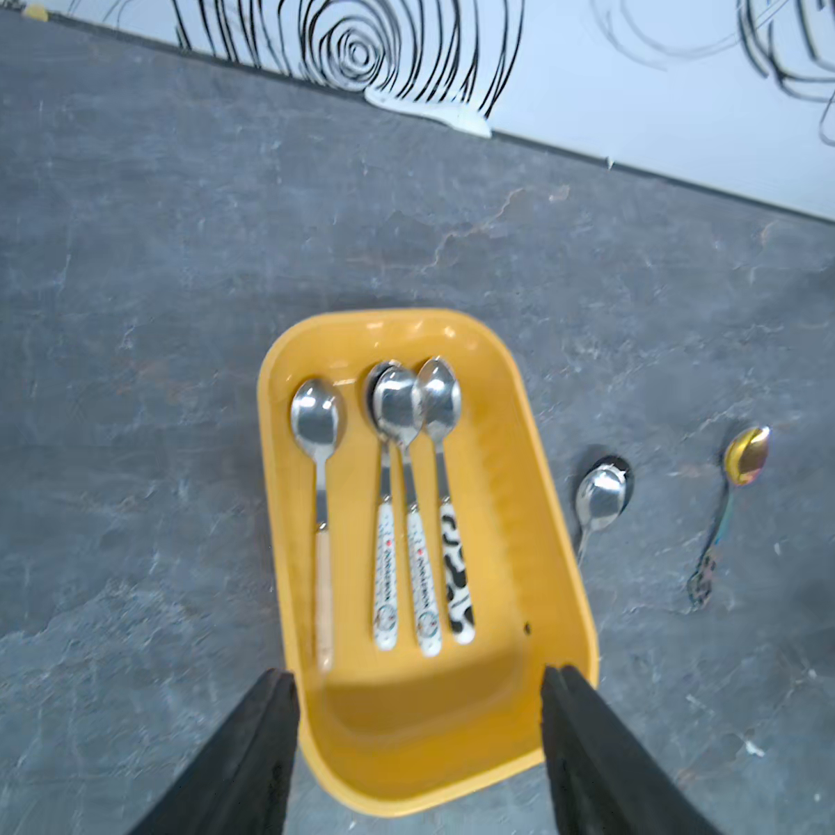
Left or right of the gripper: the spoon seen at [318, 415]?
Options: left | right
left
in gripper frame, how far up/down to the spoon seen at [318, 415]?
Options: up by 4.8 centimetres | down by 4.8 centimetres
down by 4.8 centimetres
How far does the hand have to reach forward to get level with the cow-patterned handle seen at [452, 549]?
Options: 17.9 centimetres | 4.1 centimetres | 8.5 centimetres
17.9 centimetres
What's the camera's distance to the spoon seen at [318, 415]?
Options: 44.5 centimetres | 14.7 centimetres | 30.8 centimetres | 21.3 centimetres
30.8 centimetres
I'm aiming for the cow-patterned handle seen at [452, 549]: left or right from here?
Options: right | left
right
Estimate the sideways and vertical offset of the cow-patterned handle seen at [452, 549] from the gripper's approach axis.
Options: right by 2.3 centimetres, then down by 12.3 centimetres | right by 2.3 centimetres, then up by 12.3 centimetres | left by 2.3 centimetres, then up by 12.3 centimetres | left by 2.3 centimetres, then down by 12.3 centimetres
right by 2.3 centimetres, then down by 12.3 centimetres
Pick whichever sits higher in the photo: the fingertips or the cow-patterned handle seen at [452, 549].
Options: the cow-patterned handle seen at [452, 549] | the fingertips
the cow-patterned handle seen at [452, 549]
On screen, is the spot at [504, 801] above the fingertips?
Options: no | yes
no
